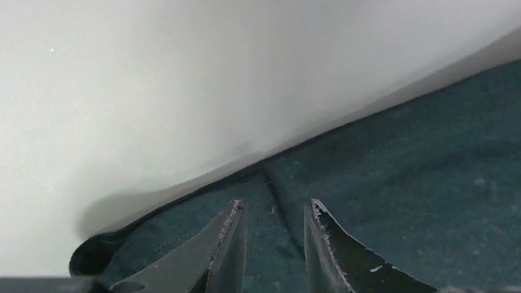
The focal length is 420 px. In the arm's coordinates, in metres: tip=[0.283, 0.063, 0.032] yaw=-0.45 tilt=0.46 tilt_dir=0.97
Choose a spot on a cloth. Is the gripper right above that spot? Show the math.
Cloth: pixel (471, 184)
Where the gripper would land: (270, 183)
Offset right in the image ≈ 0.082 m
Offset up in the image ≈ -0.002 m
Image right, in the arm's axes = (cos(yaw), sin(yaw)) = (cos(-0.45), sin(-0.45)) = (0.900, -0.435)
Image up, in the arm's axes = (-sin(yaw), cos(yaw)) = (0.435, 0.900)
Move = offset right × image right + offset up × image up = 0.082 × (0.900, -0.435) + (-0.002) × (0.435, 0.900) = (0.073, -0.037) m
Goal = tip + move = (0.283, 0.063) + (0.073, -0.037) = (0.356, 0.026) m
Length of the move = √(0.073² + (-0.037)²) = 0.082 m
Lined up (within 0.02 m)? 0.082 ≥ 0.02, so no
